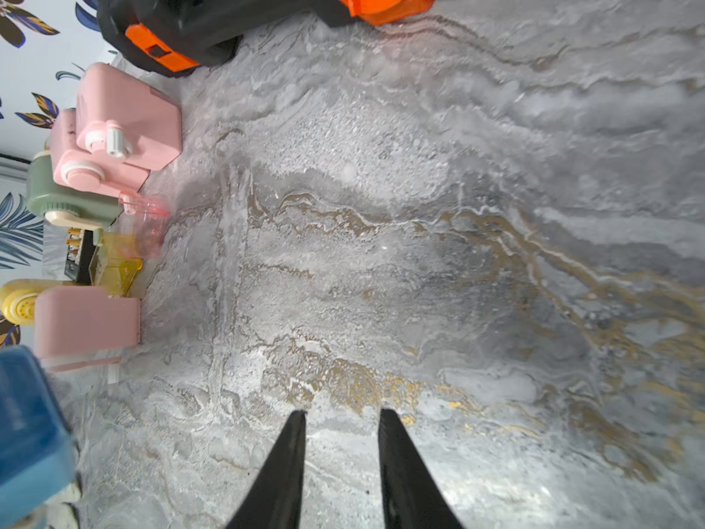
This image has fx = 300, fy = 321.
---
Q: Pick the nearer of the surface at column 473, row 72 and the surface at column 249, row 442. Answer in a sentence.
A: Of the surface at column 249, row 442 and the surface at column 473, row 72, the one nearer the lens is the surface at column 473, row 72.
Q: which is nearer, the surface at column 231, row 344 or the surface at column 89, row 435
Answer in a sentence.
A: Of the surface at column 231, row 344 and the surface at column 89, row 435, the lower depth value goes to the surface at column 231, row 344.
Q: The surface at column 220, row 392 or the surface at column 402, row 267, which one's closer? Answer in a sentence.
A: Between the surface at column 402, row 267 and the surface at column 220, row 392, the one more in the foreground is the surface at column 402, row 267.
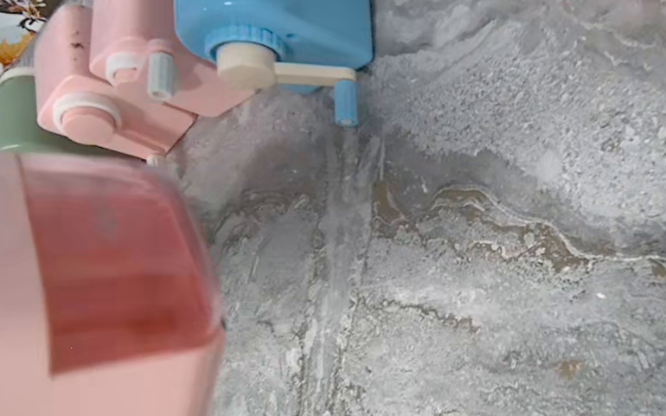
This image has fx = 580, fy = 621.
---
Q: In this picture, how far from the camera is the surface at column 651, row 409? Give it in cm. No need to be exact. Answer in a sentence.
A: Seen from the camera, the surface at column 651, row 409 lies at a depth of 17 cm.
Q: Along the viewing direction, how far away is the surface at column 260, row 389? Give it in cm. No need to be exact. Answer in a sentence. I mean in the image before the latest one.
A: The surface at column 260, row 389 sits 22 cm from the camera.
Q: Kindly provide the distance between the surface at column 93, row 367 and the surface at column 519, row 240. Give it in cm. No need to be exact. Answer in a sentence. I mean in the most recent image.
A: The surface at column 93, row 367 and the surface at column 519, row 240 are 15 cm apart.
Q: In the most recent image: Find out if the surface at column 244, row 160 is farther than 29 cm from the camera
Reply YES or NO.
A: YES
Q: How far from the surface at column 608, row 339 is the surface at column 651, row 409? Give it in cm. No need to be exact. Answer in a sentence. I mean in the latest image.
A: The surface at column 651, row 409 and the surface at column 608, row 339 sit about 3 cm from each other.
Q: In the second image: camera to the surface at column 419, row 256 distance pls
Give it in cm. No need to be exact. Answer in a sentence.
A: From the lens, the surface at column 419, row 256 is about 27 cm away.
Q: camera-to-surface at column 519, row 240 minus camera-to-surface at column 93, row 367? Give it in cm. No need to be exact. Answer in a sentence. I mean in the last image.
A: The extra depth of the surface at column 519, row 240 over the surface at column 93, row 367 is 9 cm.
